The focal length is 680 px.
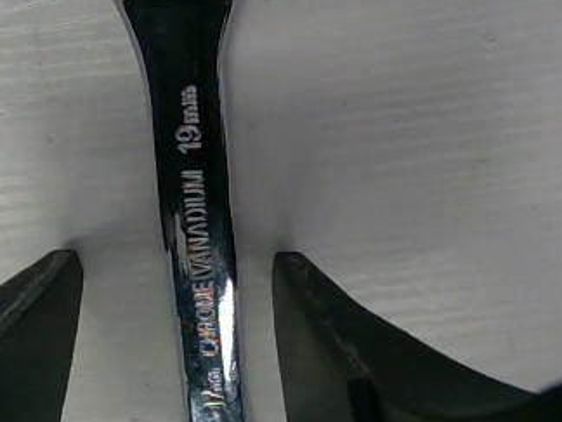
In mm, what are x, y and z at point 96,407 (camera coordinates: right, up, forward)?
(-46, -48, 164)

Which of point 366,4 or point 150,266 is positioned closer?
point 366,4

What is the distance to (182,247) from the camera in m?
0.142

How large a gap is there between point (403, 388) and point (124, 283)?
86 millimetres

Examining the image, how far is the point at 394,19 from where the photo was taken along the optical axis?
0.126 m

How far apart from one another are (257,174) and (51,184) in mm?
42

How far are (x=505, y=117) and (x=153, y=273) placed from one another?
0.079 metres

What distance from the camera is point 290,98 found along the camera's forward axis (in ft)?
0.431

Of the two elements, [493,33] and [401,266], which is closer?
[493,33]

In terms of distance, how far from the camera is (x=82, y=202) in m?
0.137

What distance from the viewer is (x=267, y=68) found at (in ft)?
0.420

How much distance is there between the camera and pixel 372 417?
0.224ft

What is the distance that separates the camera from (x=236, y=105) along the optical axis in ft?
0.430

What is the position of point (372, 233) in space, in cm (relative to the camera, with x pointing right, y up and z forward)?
(1.9, -0.5, 14.8)

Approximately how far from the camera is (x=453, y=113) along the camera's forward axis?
0.137 meters

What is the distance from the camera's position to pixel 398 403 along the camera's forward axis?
67mm

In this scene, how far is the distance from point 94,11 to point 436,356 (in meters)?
0.082

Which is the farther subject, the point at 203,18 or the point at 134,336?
the point at 134,336

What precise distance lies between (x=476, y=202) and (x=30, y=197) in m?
0.093

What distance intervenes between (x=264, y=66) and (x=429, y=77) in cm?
3.2

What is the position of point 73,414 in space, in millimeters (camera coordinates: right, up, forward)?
(-51, -50, 165)
